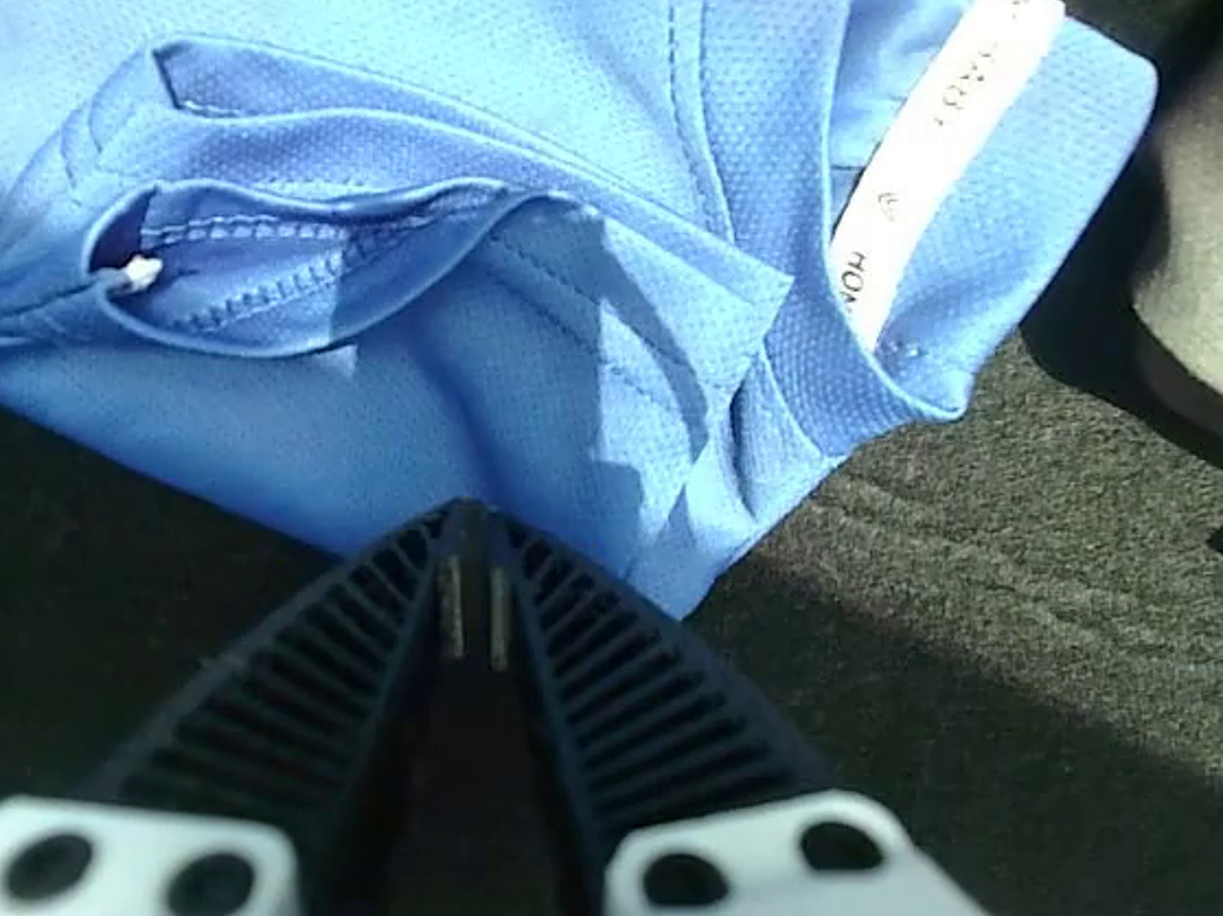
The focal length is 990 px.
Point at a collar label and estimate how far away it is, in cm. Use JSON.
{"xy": [928, 136], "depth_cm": 14.1}
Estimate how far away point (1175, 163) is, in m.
0.148
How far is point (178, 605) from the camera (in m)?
0.202
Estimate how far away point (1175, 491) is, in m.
0.183
